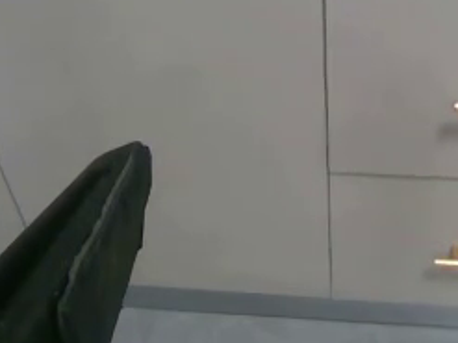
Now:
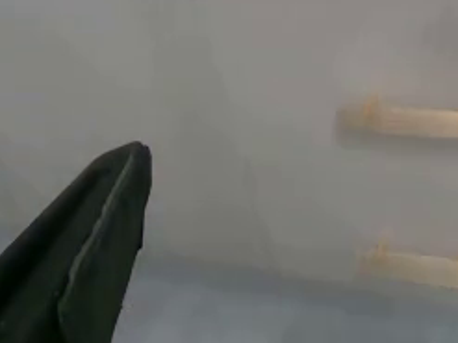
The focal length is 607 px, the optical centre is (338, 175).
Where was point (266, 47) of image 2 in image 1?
[384, 45]
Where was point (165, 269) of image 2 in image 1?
[182, 317]
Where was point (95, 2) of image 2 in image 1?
[205, 3]
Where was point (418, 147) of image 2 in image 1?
out of view
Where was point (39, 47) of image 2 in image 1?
[121, 54]
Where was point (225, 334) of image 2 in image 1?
out of view
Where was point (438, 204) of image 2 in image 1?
out of view
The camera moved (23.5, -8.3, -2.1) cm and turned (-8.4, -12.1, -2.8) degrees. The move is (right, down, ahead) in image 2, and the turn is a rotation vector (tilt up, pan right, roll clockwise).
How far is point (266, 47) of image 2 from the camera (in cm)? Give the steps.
Same point in image 1: (384, 45)
Lens distortion: small
Corrected for the turn = (384, 45) rotated by (8.4, 12.1, 2.8) degrees = (532, -54)
Disparity in x = 532 − 266 = 266 px
Pixels from centre = 532 − 338 = 194 px
Depth = (focal length × move right − pixels from centre × move ahead) / disparity = (607 × 23.5 − 194 × (-2.1)) / 266 = (14264.5 − (-407.4)) / 266 = 14671.9 / 266 = 55.2 cm
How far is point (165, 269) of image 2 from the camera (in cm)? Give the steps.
Same point in image 1: (182, 317)
Lens distortion: small
Corrected for the turn = (182, 317) rotated by (8.4, 12.1, 2.8) degrees = (311, 218)
Disparity in x = 311 − 165 = 146 px
Pixels from centre = 311 − 338 = -27 px
Depth = (focal length × move right − pixels from centre × move ahead) / disparity = (607 × 23.5 − (-27) × (-2.1)) / 146 = (14264.5 − 56.7) / 146 = 14207.8 / 146 = 97.3 cm
